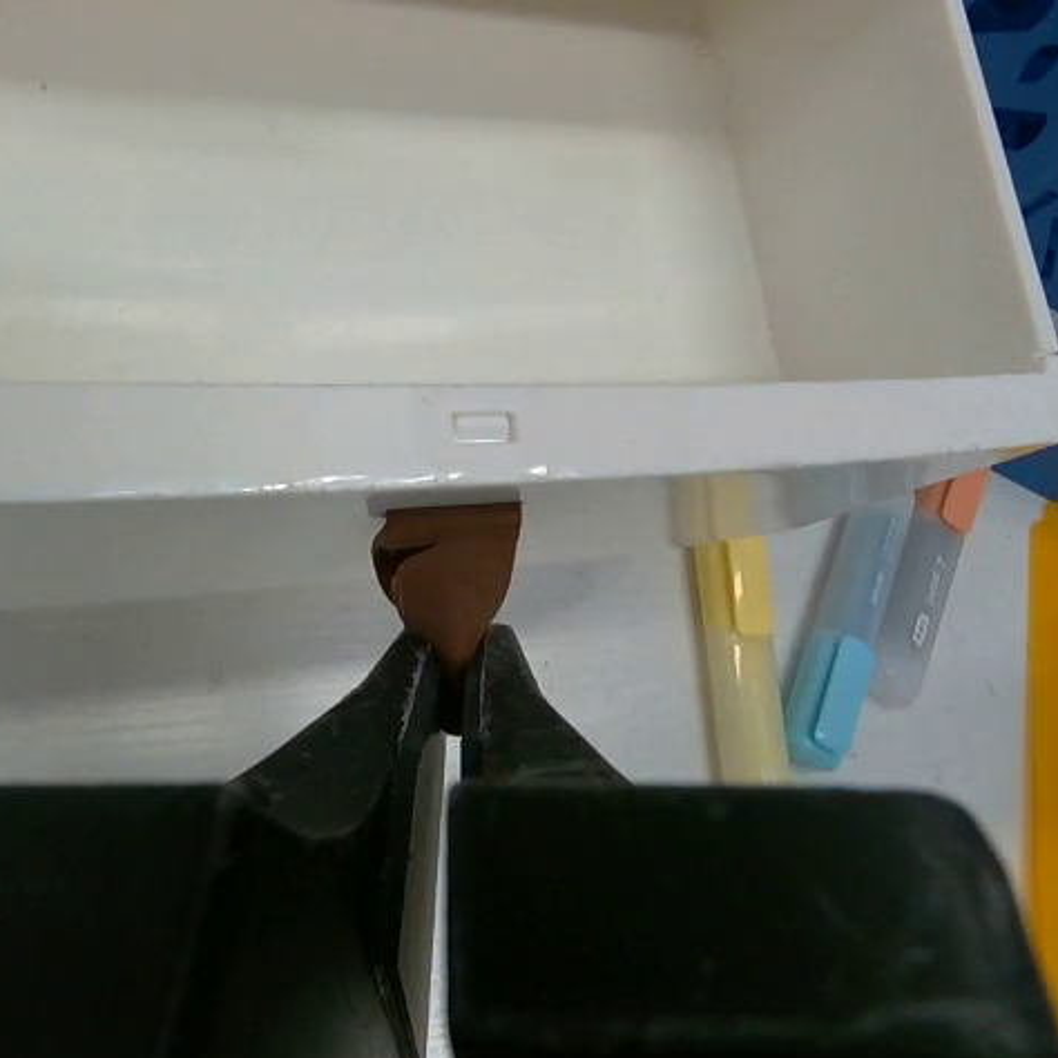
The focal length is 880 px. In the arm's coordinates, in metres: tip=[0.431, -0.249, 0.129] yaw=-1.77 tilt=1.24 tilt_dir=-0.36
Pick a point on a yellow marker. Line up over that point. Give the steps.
Yellow marker: pixel (731, 570)
Spot straight below the gripper: (462, 642)
Offset right in the image ≈ 0.128 m
Offset up in the image ≈ 0.052 m
Image right, in the arm's axes = (cos(yaw), sin(yaw)) = (cos(-1.77), sin(-1.77)) = (-0.198, -0.980)
Image up, in the arm's axes = (-sin(yaw), cos(yaw)) = (0.980, -0.198)
Move = offset right * image right + offset up * image up = 0.128 * (-0.198, -0.980) + 0.052 * (0.980, -0.198) = (0.026, -0.136) m
Target = tip + move = (0.431, -0.249) + (0.026, -0.136) = (0.457, -0.385) m
Distance to move = sqrt(0.026^2 + (-0.136)^2) = 0.138 m
Lined up already (within 0.02 m)? 0.138 >= 0.02, so no
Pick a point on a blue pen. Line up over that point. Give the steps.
Blue pen: pixel (835, 664)
Spot straight below the gripper: (462, 642)
Offset right in the image ≈ 0.168 m
Offset up in the image ≈ 0.025 m, ignoring height (the point only appears below the landing spot because of the viewpoint)
Image right, in the arm's axes = (cos(yaw), sin(yaw)) = (cos(-1.77), sin(-1.77)) = (-0.198, -0.980)
Image up, in the arm's axes = (-sin(yaw), cos(yaw)) = (0.980, -0.198)
Move = offset right * image right + offset up * image up = 0.168 * (-0.198, -0.980) + 0.025 * (0.980, -0.198) = (-0.009, -0.170) m
Target = tip + move = (0.431, -0.249) + (-0.009, -0.170) = (0.422, -0.419) m
Distance to move = sqrt((-0.009)^2 + (-0.170)^2) = 0.170 m
Lined up already (within 0.02 m)? 0.170 >= 0.02, so no
